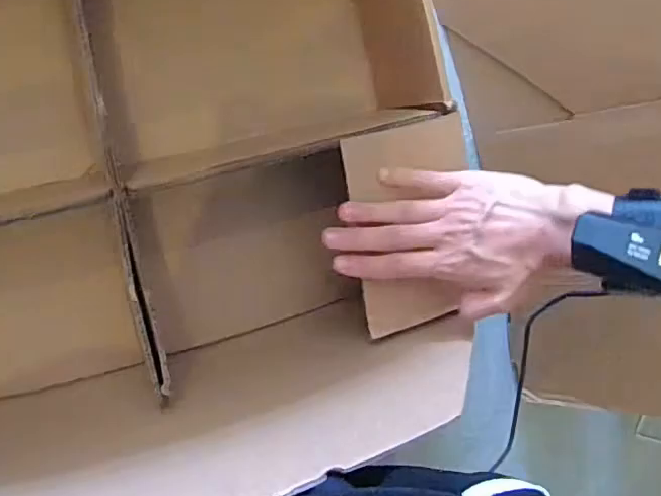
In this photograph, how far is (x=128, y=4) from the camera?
16.57 inches

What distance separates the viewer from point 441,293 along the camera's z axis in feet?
1.421

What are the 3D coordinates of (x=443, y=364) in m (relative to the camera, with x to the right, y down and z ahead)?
(0.077, 0.079, 0.410)

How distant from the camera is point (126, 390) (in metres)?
0.423

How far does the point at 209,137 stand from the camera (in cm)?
45.1

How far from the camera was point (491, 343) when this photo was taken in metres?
0.661

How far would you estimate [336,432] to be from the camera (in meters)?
0.354

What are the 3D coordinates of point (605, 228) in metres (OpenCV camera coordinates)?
(0.147, -0.005, 0.308)

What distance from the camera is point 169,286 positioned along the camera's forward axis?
46.7 cm

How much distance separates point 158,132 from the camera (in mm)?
443

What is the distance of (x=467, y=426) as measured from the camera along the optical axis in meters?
0.659
